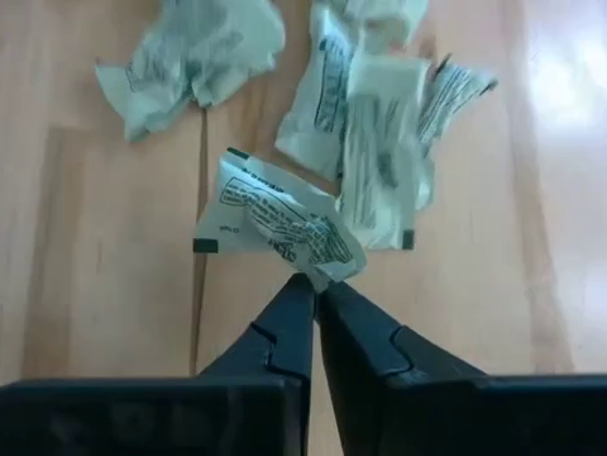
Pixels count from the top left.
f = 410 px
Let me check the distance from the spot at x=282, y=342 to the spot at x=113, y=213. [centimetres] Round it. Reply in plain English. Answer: ~7 centimeters
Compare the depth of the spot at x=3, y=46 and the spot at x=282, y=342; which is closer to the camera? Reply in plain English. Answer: The spot at x=282, y=342.
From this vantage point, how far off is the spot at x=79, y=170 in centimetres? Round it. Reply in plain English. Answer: Somewhere near 11 centimeters.
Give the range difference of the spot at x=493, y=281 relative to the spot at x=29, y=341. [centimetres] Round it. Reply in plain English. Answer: The spot at x=493, y=281 is 5 centimeters farther back.
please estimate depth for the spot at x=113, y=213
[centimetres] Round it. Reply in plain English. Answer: About 12 centimeters from the camera.
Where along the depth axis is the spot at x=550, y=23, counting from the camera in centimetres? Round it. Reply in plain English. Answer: I'd say 18 centimeters.
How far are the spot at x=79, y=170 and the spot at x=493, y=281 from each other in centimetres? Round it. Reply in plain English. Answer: Roughly 14 centimeters.
